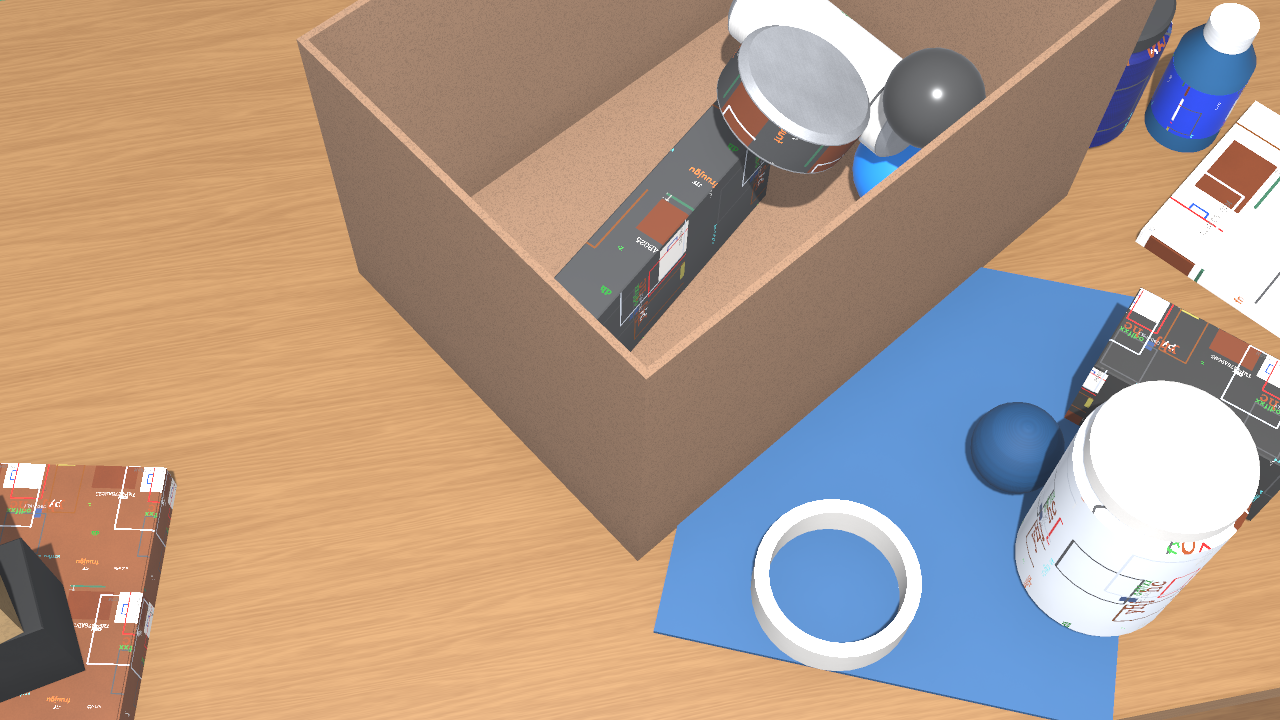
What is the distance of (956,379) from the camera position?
927 millimetres

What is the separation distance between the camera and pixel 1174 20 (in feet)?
3.517

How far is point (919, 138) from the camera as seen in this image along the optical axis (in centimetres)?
84.5

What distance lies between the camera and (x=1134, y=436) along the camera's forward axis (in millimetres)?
745

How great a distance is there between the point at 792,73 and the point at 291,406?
1.161 ft

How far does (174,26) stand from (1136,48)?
2.088 feet

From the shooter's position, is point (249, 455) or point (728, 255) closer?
point (249, 455)

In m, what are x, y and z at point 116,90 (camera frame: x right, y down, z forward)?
(-0.351, -0.181, 1.025)

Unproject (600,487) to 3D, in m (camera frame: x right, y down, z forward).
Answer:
(-0.022, 0.070, 0.837)

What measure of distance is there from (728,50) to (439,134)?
0.240m

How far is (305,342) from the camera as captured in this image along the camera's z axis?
0.934 metres

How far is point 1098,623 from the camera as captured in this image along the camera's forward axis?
828 mm

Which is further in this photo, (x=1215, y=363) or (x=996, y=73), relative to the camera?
(x=996, y=73)

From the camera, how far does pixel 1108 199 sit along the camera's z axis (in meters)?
0.997

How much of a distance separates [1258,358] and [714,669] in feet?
1.158

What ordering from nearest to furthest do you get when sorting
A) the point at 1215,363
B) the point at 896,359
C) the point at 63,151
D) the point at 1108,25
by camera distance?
the point at 1108,25, the point at 1215,363, the point at 896,359, the point at 63,151

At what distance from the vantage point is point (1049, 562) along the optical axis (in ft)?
2.671
